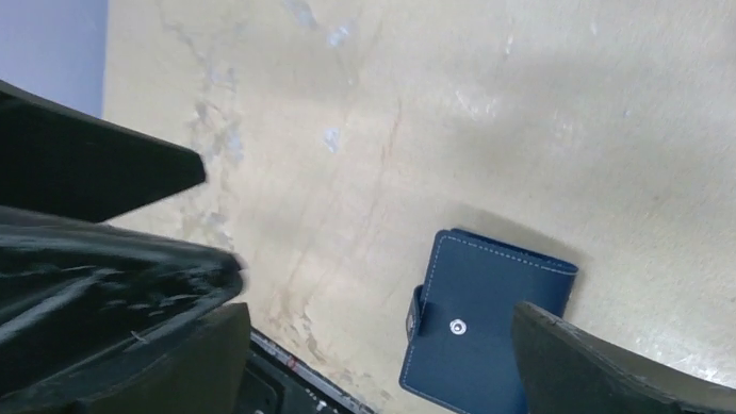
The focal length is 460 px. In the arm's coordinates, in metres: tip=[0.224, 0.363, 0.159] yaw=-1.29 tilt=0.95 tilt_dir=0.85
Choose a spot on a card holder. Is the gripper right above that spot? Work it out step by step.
Card holder: at (487, 275)
Going straight down, the gripper lands at: (515, 275)
Error right in the image ≈ -0.015 m
Error up in the image ≈ -0.001 m
Image right, in the arm's axes = (cos(yaw), sin(yaw)) = (cos(-1.29), sin(-1.29)) = (0.277, -0.961)
Image up, in the arm's axes = (-sin(yaw), cos(yaw)) = (0.961, 0.277)
Move = error right × image right + error up × image up = -0.015 × (0.277, -0.961) + (-0.001) × (0.961, 0.277) = (-0.005, 0.014) m
New position = tip + move = (0.224, 0.363) + (-0.005, 0.014) = (0.219, 0.377) m
Length of the move = √((-0.005)² + 0.014²) = 0.015 m
Lined up (within 0.02 m)? 0.015 < 0.02, so yes
